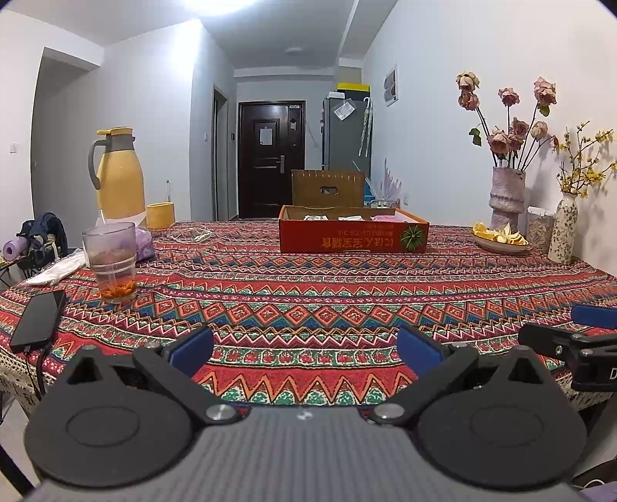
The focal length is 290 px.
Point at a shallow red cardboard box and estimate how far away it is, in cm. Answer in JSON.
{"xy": [353, 236], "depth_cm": 59.3}
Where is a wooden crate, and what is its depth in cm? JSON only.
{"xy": [328, 189], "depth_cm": 150.6}
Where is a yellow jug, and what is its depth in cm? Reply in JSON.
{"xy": [118, 174], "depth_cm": 57.8}
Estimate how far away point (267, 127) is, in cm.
467.3
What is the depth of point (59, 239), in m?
1.724
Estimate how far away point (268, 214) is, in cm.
510.1
